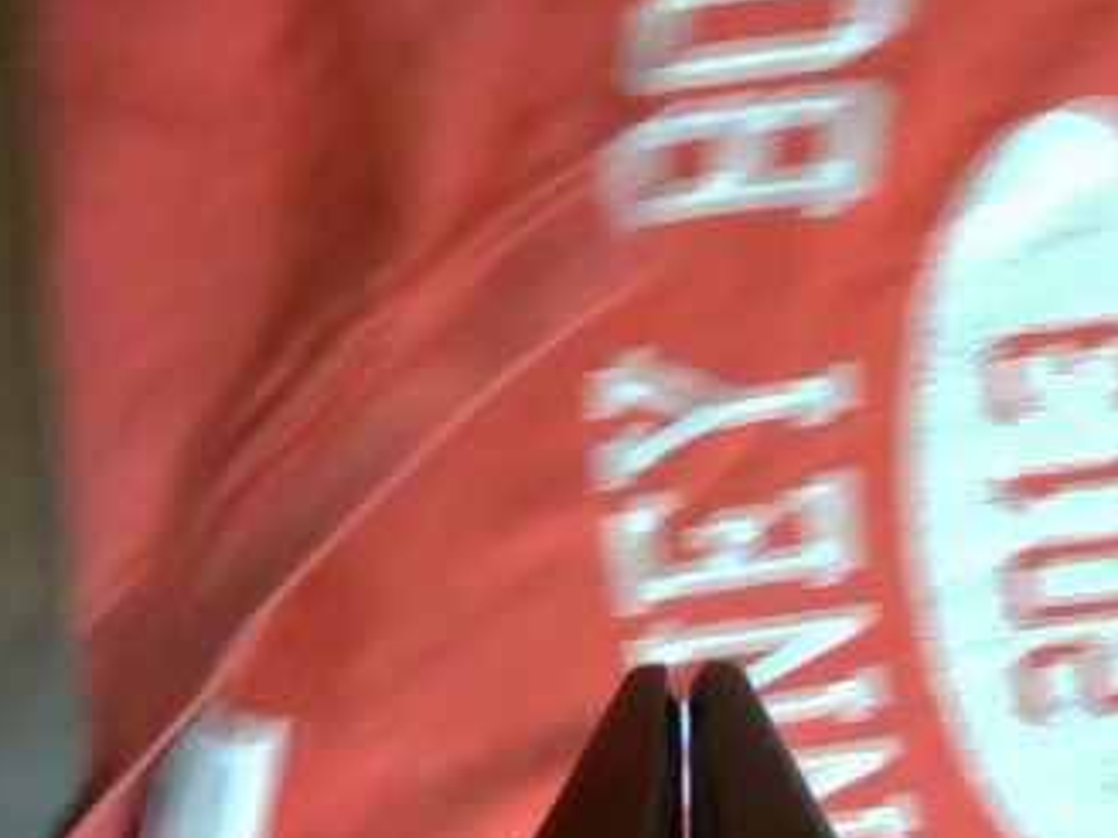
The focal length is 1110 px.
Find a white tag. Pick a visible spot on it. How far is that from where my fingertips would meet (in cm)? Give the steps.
Where the fingertips would meet: at (684, 720), depth ≈ 9.5 cm
White tag: at (219, 774), depth ≈ 20.4 cm
Forward = object depth − fingertip depth = 20.4 − 9.5 = 10.9 cm
Right of the fingertips ≈ -8.7 cm
Down from the fingertips ≈ 4.9 cm
Distance = √(forward² + right² + down²) = √(10.9² + (-8.7)² + 4.9²) = 14.8 cm
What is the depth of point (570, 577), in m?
0.199
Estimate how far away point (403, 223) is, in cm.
18.4
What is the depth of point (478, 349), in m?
0.189
